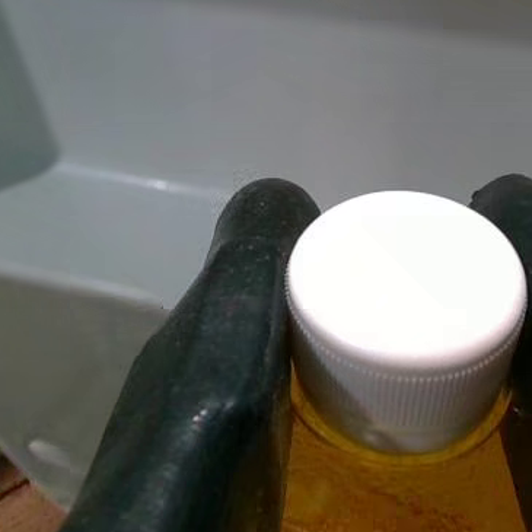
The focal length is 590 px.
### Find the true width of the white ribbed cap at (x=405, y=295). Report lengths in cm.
2.5 cm

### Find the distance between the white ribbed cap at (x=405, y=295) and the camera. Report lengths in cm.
Estimated at 6.5 cm.

